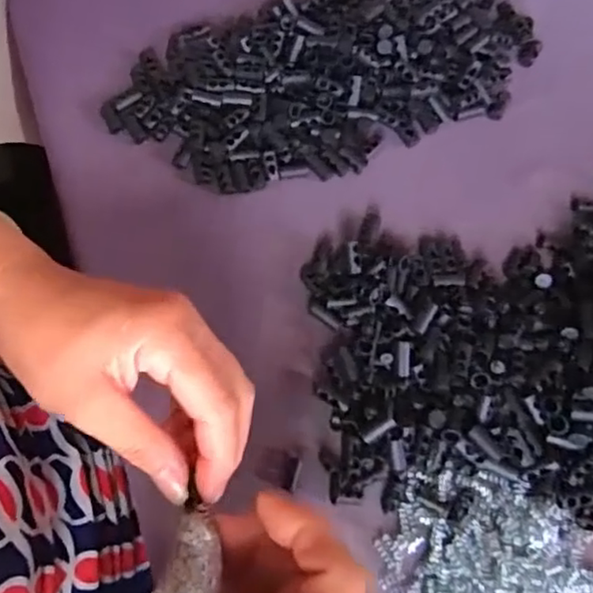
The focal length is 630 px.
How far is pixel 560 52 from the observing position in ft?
1.432

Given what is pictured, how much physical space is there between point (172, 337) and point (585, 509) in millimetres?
225

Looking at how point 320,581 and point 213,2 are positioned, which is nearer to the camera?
point 320,581

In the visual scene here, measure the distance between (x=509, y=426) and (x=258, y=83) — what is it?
23.2 cm

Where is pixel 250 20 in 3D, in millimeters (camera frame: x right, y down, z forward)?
(-31, -181, 391)

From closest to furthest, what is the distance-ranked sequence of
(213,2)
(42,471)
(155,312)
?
(155,312) < (42,471) < (213,2)

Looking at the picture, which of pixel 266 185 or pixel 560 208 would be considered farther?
pixel 560 208

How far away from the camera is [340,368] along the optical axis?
341 millimetres

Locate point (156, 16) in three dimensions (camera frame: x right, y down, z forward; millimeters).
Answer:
(-93, -186, 388)

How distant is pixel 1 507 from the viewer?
266 millimetres

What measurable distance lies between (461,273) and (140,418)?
0.662ft

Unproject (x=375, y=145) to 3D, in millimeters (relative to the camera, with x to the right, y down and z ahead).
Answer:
(46, -93, 386)

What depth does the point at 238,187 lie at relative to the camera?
366 mm

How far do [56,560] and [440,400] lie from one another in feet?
0.680

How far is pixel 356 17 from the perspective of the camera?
0.384m

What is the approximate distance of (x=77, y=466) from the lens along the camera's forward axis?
338 millimetres

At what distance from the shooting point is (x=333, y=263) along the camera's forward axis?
1.175 ft

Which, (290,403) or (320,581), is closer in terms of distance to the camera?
(320,581)

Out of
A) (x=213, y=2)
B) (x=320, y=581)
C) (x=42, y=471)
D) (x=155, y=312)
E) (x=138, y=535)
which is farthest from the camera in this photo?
(x=213, y=2)

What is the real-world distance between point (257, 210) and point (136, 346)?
5.51 inches

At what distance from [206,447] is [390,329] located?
133mm

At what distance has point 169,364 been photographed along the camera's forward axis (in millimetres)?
254

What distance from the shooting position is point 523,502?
35.0 centimetres
